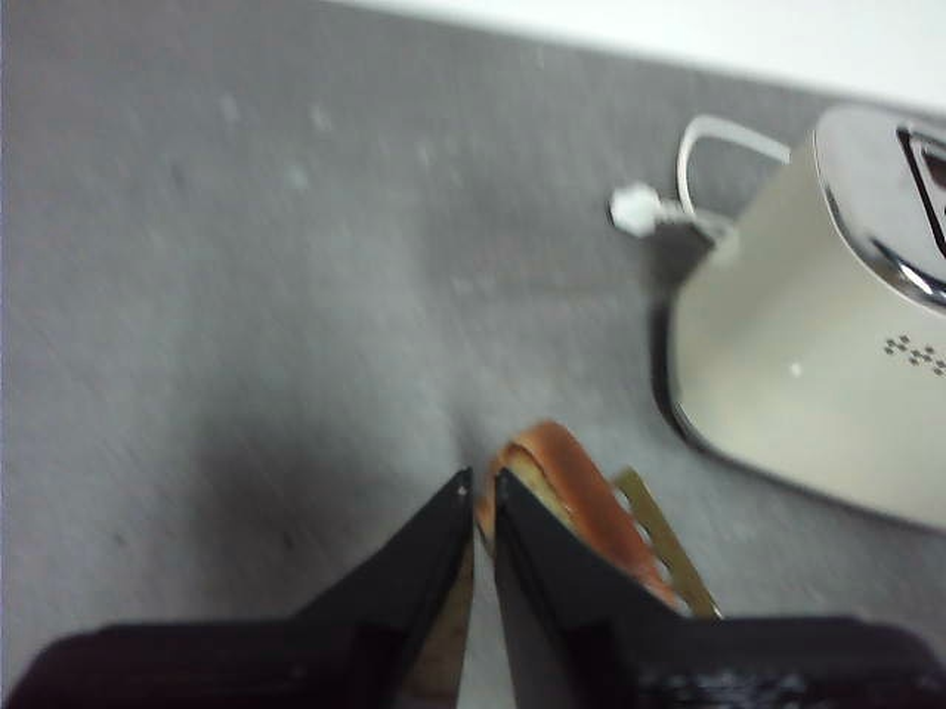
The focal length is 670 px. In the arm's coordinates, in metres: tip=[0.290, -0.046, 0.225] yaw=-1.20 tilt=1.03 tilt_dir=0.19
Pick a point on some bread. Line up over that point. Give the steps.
Bread: pixel (543, 457)
Spot straight below the gripper: (342, 696)
Gap right in the image ≈ 0.046 m
Gap up in the image ≈ 0.056 m
Image right, in the arm's axes = (cos(yaw), sin(yaw)) = (cos(-1.20), sin(-1.20)) = (0.362, -0.932)
Image up, in the arm's axes = (-sin(yaw), cos(yaw)) = (0.932, 0.362)
Move = gap right × image right + gap up × image up = 0.046 × (0.362, -0.932) + 0.056 × (0.932, 0.362) = (0.069, -0.023) m
Goal = tip + move = (0.290, -0.046) + (0.069, -0.023) = (0.359, -0.069) m
Length of the move = √(0.069² + (-0.023)²) = 0.073 m
Lined up to begin with (within 0.02 m)? 0.073 ≥ 0.02, so no
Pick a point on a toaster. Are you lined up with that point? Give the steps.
Toaster: pixel (806, 328)
Spot straight below the gripper: (342, 696)
Gap right in the image ≈ 0.188 m
Gap up in the image ≈ 0.150 m
Image right, in the arm's axes = (cos(yaw), sin(yaw)) = (cos(-1.20), sin(-1.20)) = (0.362, -0.932)
Image up, in the arm's axes = (-sin(yaw), cos(yaw)) = (0.932, 0.362)
Move = gap right × image right + gap up × image up = 0.188 × (0.362, -0.932) + 0.150 × (0.932, 0.362) = (0.208, -0.121) m
Goal = tip + move = (0.290, -0.046) + (0.208, -0.121) = (0.498, -0.167) m
Length of the move = √(0.208² + (-0.121)²) = 0.241 m
Lined up (within 0.02 m)? 0.241 ≥ 0.02, so no
